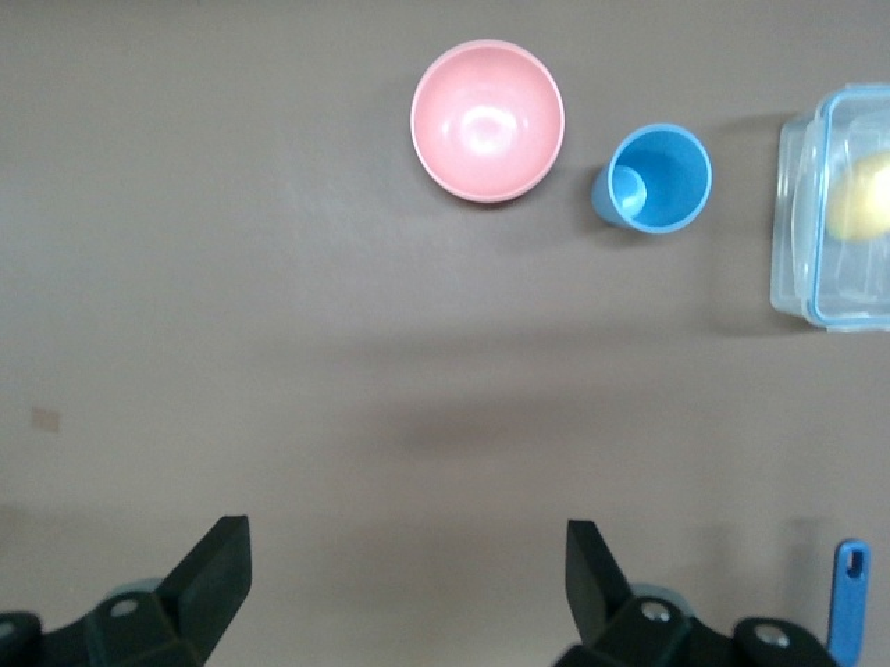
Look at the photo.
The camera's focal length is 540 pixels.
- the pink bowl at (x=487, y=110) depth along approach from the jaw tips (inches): 14.8
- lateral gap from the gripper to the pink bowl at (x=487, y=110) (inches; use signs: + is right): +2.0
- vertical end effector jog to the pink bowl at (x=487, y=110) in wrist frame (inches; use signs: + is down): -9.2
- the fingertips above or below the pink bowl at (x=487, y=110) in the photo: below
